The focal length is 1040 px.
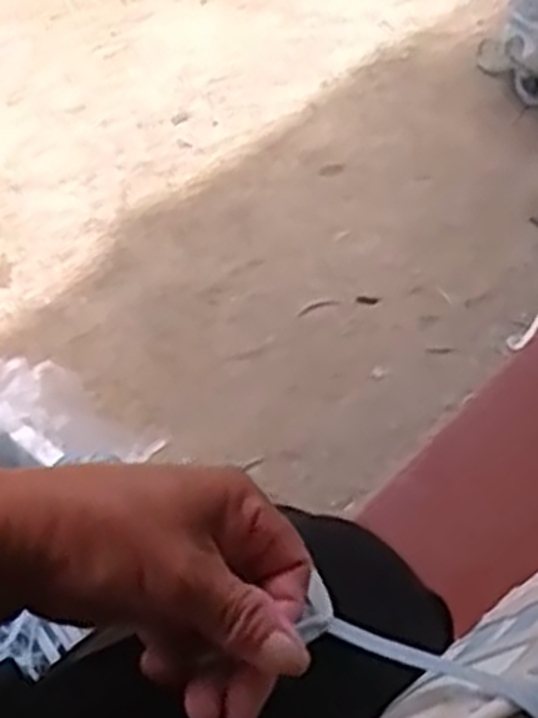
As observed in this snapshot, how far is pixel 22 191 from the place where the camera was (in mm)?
1291

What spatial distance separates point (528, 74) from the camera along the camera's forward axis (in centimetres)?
128.3

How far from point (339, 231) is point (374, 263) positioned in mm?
65

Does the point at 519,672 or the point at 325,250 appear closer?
the point at 519,672

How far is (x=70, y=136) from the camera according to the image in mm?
1348

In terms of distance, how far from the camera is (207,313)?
1140mm

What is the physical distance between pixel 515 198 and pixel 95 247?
48.8cm

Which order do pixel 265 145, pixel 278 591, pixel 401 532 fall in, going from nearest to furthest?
pixel 278 591 < pixel 401 532 < pixel 265 145

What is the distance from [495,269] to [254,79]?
0.463 meters

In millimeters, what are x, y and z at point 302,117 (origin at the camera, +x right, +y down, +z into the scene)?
(43, -303, 1307)

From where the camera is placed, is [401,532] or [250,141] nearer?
[401,532]

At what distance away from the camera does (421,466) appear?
0.947 meters

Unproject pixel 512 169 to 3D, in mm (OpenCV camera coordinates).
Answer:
(283, -220, 1202)

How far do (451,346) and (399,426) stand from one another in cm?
11.7

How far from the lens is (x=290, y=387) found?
41.25 inches

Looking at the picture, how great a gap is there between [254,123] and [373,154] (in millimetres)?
169

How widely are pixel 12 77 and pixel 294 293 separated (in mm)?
572

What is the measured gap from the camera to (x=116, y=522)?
1.153 ft

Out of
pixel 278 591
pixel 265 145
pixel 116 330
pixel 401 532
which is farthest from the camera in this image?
pixel 265 145

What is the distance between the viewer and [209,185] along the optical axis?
1.260m

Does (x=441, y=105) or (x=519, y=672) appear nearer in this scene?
(x=519, y=672)

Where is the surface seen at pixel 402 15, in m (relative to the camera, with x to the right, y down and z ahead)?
(0.183, -0.469, 1.417)

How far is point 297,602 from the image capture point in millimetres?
390
